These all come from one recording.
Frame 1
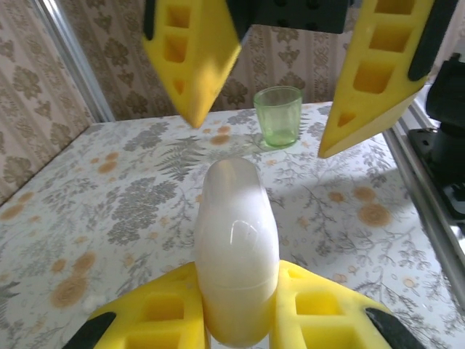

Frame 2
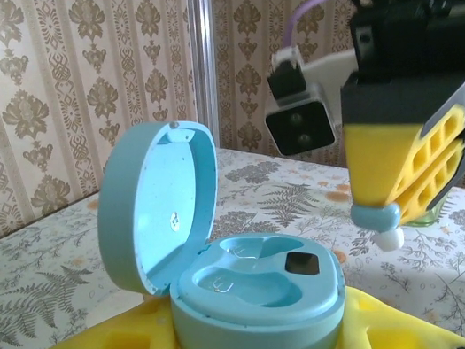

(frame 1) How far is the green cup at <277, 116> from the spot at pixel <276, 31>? 257 mm
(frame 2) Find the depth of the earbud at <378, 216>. 145 mm
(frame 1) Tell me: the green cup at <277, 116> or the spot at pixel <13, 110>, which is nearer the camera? The green cup at <277, 116>
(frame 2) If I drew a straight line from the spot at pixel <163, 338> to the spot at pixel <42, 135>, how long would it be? 585 mm
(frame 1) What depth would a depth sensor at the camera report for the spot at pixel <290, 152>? 507 mm
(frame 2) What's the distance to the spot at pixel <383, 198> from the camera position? 144 mm
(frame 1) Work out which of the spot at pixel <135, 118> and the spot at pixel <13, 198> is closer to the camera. The spot at pixel <13, 198>
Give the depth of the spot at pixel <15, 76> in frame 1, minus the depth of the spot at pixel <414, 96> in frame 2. 442 mm
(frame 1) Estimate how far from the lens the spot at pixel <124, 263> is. 374 mm
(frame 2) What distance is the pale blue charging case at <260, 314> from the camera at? 61 mm
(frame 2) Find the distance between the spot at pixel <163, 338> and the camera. 65 mm
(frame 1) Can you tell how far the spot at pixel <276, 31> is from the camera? 612 mm
